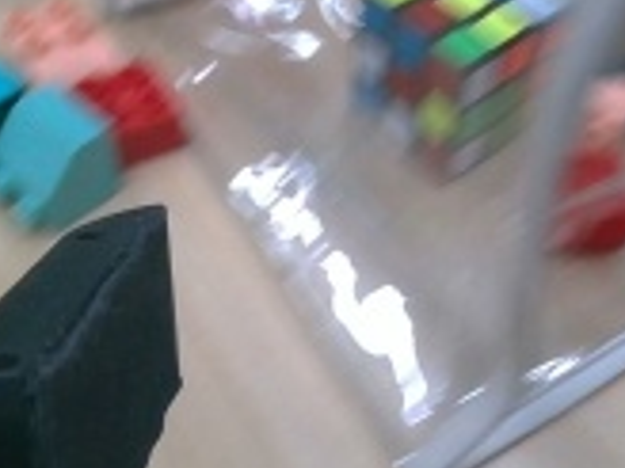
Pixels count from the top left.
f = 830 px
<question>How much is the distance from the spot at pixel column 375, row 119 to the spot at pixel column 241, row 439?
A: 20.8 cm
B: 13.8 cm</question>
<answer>B</answer>
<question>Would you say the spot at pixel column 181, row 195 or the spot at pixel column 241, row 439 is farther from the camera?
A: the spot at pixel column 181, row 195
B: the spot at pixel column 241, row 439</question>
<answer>A</answer>
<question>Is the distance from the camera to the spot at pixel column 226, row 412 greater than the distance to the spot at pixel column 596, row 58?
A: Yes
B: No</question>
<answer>A</answer>
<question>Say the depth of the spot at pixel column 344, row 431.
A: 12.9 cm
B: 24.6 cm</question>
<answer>B</answer>
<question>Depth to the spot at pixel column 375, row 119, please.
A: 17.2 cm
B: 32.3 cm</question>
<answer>B</answer>
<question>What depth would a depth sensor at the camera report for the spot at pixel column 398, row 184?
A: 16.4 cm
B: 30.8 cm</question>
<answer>B</answer>
